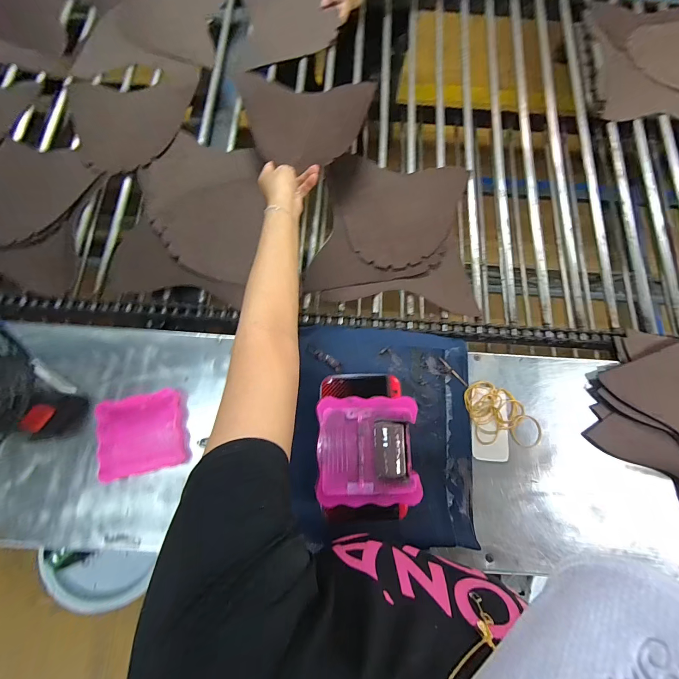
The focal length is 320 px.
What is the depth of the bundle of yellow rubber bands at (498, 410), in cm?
46.5
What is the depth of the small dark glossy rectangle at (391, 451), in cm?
33.1
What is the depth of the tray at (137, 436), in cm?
43.8
